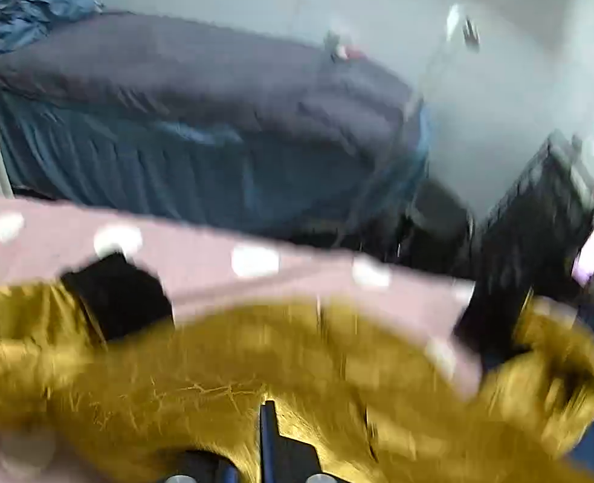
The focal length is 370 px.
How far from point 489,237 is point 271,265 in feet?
3.853

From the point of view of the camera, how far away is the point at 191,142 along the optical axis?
38.55 inches

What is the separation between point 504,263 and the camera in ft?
3.928

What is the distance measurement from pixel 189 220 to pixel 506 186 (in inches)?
51.82

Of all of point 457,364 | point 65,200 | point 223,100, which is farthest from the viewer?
point 65,200

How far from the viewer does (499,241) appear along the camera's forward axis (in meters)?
1.294

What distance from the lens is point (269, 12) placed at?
4.355 feet

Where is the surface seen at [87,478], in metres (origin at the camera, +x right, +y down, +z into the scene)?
(-0.211, 0.234, 0.274)

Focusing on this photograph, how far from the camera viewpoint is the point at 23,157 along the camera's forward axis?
1173mm

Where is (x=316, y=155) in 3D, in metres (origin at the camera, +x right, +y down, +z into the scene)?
(0.052, -0.216, 0.906)

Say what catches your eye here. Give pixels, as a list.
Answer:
- shiny gold padded jacket (193,387)

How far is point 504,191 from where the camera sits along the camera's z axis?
1459 mm

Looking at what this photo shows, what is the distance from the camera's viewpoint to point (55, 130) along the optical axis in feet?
3.498

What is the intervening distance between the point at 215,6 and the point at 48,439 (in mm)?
1642

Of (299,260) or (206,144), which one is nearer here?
(299,260)

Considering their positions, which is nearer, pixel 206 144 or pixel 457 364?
pixel 457 364

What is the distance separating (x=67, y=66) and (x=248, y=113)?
65.8 cm

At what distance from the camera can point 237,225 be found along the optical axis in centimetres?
113.2
